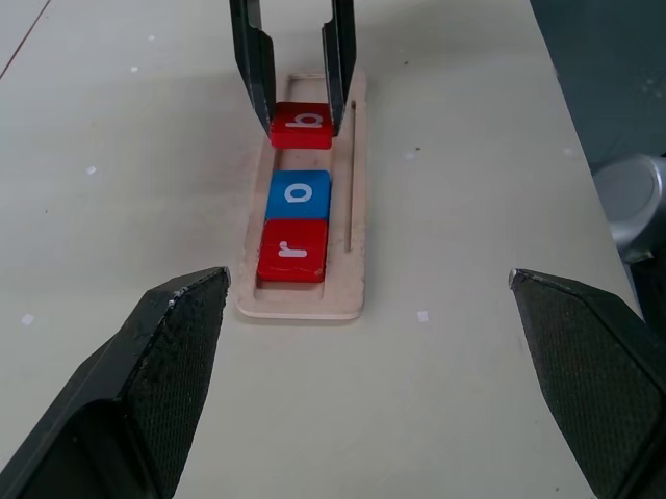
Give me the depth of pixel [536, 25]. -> About 27.4 cm
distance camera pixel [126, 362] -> About 6.1 cm
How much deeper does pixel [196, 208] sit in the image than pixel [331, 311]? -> About 3.0 cm
